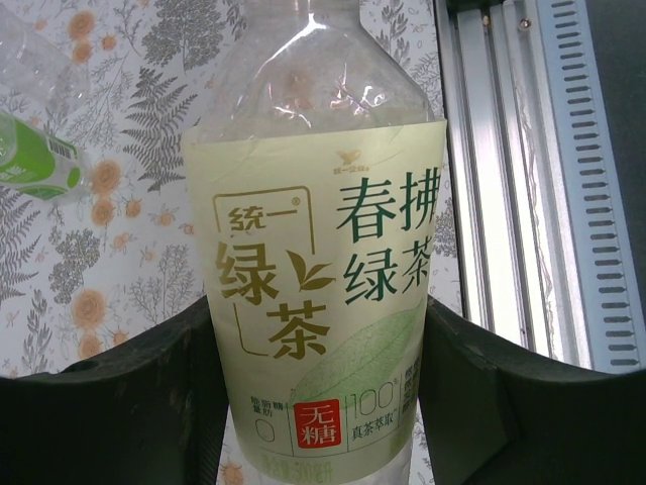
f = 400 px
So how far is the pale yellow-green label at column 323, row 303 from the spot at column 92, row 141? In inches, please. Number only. 18.7
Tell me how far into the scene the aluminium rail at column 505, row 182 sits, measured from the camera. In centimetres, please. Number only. 34.8
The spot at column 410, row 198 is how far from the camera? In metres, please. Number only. 0.089
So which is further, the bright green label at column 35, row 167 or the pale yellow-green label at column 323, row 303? bright green label
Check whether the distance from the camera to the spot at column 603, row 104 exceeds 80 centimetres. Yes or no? No.
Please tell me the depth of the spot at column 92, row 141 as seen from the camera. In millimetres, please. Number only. 459
